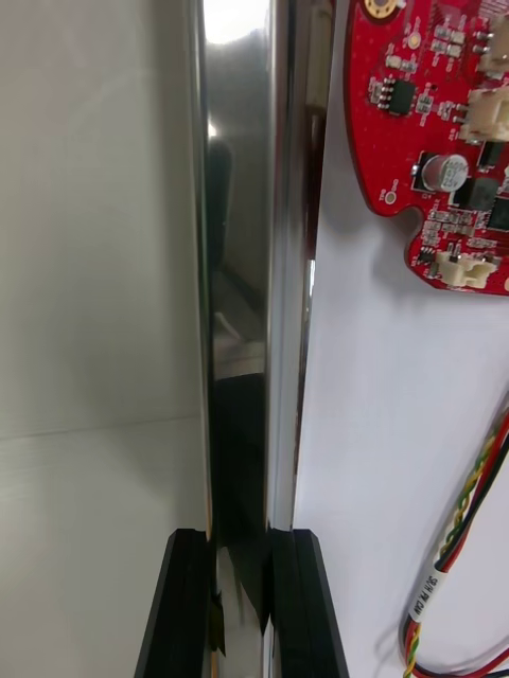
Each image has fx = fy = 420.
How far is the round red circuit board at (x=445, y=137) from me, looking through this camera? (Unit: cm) 8.0 centimetres.
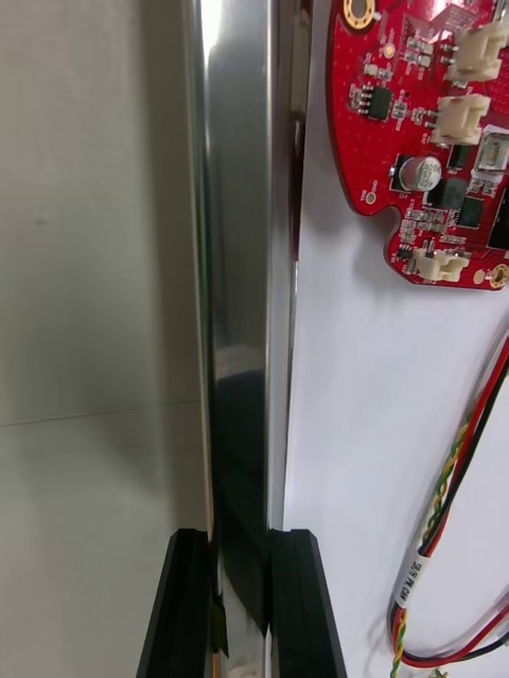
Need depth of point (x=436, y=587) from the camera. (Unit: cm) 16.4 centimetres.
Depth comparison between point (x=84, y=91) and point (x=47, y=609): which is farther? Point (x=47, y=609).
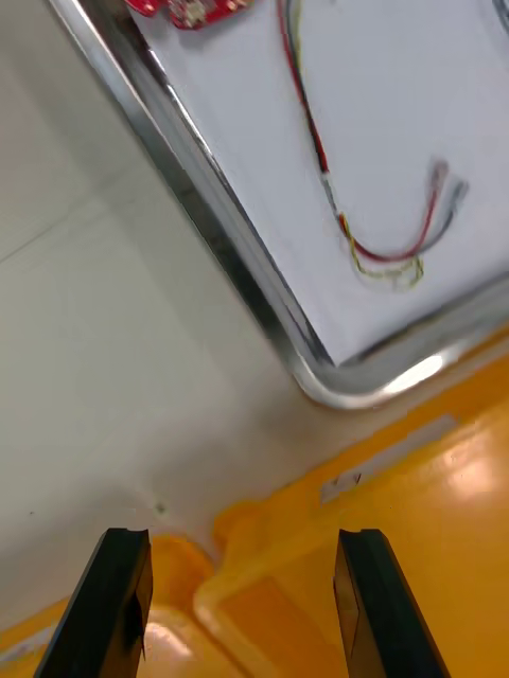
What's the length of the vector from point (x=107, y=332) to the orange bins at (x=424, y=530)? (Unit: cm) 26.2 centimetres.
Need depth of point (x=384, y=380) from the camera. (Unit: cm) 27.0 centimetres.
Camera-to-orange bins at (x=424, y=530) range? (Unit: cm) 30.2 centimetres.
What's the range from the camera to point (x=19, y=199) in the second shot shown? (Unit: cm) 8.1 centimetres.
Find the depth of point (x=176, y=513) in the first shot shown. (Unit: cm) 11.5 centimetres.
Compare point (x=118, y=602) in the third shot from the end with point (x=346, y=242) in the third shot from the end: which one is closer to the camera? Point (x=346, y=242) in the third shot from the end.
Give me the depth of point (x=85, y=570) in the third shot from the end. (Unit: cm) 11.7 centimetres.
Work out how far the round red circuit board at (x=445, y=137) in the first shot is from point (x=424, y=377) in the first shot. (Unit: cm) 6.0 centimetres.
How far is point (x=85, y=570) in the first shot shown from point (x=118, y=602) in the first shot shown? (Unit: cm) 1.6 centimetres.
